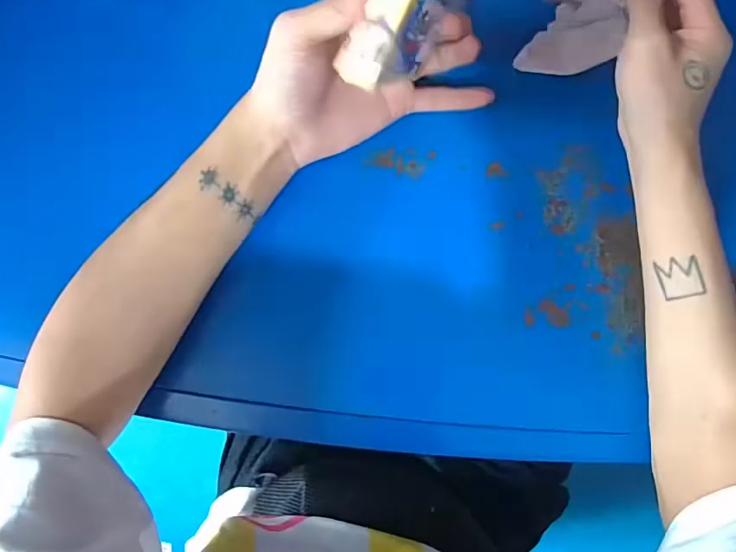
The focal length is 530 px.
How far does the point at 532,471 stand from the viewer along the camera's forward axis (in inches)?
20.44

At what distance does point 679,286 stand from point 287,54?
0.245 meters

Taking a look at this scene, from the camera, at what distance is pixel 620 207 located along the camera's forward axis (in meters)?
0.326

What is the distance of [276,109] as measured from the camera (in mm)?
266

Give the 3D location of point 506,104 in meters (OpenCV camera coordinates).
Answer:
(0.089, -0.113, 0.328)

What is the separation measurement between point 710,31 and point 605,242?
155 mm

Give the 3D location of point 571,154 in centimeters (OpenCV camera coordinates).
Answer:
(13.3, -8.1, 32.8)

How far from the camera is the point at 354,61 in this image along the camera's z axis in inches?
8.85

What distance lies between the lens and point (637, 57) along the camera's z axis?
23.4 cm

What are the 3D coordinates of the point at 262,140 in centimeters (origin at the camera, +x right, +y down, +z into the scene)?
(-5.7, -7.2, 27.4)

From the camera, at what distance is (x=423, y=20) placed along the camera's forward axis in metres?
0.239

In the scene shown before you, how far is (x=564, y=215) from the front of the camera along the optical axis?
325 millimetres

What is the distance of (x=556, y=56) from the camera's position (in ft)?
0.956

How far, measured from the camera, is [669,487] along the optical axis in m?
0.277
